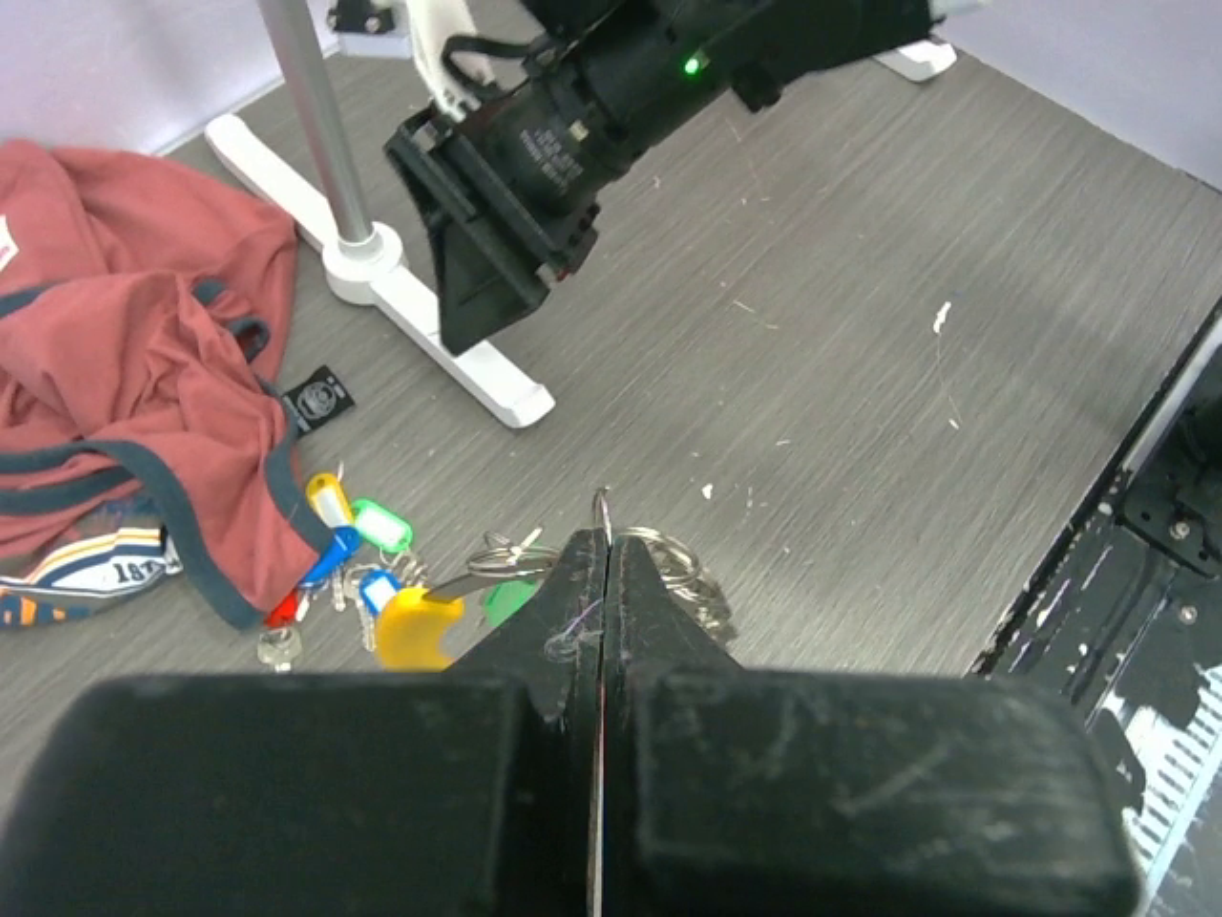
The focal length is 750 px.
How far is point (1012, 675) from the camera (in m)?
0.449
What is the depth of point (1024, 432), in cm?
52.1
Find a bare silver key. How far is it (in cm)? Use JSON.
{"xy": [277, 650], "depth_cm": 43.8}
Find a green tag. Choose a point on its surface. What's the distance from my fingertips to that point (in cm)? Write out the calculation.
Where the fingertips would meet: at (599, 546), depth ≈ 14.9 cm
Green tag: at (379, 526), depth ≈ 47.0 cm
Ahead = object depth - fingertip depth = 47.0 - 14.9 = 32.1 cm
Right of the fingertips ≈ -14.4 cm
Down from the fingertips ≈ 2.4 cm
Straight-line distance = √(ahead² + right² + down²) = √(32.1² + (-14.4)² + 2.4²) = 35.3 cm
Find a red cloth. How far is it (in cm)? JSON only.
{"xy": [121, 358], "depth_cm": 45.7}
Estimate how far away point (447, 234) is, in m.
0.359
